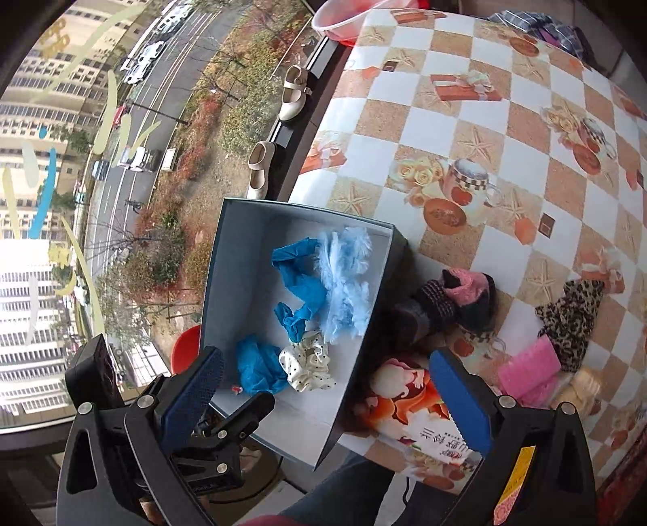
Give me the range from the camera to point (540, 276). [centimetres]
Approx. 20.6 centimetres.
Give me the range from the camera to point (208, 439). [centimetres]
Approx. 12.1 centimetres.
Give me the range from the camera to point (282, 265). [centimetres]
Approx. 29.9 centimetres.
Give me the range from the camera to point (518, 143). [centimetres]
Approx. 20.4 centimetres.
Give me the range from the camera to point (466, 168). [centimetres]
Approx. 24.0 centimetres.
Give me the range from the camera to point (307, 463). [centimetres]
Approx. 23.2 centimetres.
